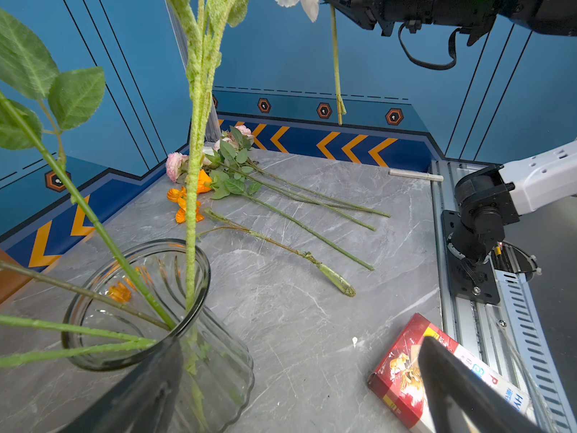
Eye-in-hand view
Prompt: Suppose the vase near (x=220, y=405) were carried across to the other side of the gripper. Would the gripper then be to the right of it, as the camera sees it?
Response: No

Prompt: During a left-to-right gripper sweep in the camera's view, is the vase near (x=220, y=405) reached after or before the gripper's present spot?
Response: Before

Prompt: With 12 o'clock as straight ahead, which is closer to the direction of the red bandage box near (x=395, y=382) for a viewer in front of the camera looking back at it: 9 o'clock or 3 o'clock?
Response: 9 o'clock

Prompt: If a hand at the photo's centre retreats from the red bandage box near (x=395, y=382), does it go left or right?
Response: Left

